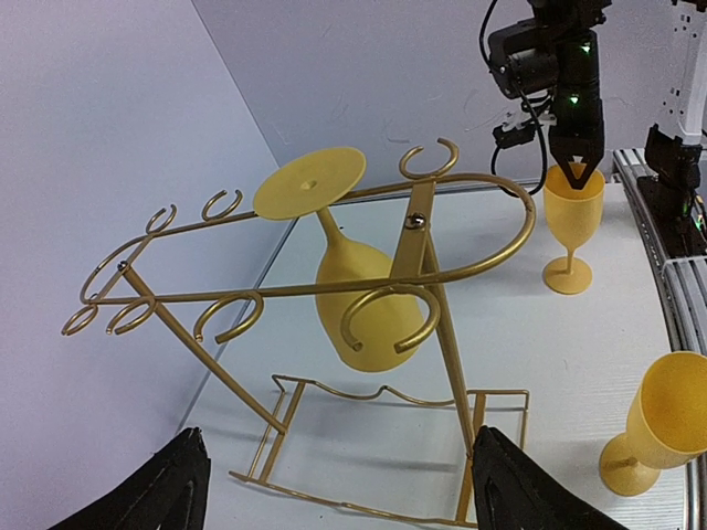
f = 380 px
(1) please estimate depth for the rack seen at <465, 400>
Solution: approx. 25.6cm
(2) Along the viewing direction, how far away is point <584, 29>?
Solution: approx. 26.4cm
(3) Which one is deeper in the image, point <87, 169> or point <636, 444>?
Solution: point <87, 169>
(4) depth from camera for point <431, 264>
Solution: approx. 16.6cm
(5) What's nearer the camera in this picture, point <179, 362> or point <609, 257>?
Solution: point <609, 257>
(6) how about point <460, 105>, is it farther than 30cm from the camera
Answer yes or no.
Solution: yes
